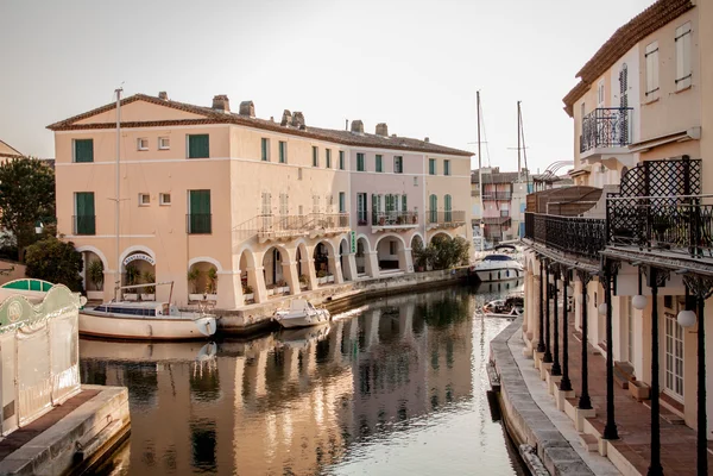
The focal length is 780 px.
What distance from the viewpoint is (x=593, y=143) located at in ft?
66.7

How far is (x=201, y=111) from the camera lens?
3775cm

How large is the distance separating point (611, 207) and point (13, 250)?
44.4 metres

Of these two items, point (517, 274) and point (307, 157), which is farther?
point (517, 274)

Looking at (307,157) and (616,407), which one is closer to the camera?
(616,407)

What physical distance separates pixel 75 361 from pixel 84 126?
883 inches

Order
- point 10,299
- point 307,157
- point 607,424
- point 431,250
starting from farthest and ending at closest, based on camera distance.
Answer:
point 431,250 > point 307,157 > point 10,299 > point 607,424

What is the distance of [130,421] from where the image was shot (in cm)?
2100

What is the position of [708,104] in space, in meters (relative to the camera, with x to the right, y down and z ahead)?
(6.13, -2.33, 13.59)

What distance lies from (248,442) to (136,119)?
77.1ft

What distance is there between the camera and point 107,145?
39250mm

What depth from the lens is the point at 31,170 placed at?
50188mm

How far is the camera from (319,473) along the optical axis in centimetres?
1734

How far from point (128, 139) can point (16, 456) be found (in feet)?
86.2

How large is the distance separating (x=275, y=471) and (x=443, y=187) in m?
45.4

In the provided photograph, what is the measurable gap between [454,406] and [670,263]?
521 inches

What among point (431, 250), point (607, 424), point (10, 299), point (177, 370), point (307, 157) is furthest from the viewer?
point (431, 250)

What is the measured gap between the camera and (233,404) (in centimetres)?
2356

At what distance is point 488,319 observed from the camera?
3997 centimetres

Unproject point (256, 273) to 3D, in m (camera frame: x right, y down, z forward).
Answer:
(-5.03, 1.75, 39.12)

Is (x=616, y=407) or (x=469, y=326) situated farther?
(x=469, y=326)

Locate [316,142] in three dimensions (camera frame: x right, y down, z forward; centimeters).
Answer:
(-244, -586, 4788)

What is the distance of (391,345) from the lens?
3319 cm
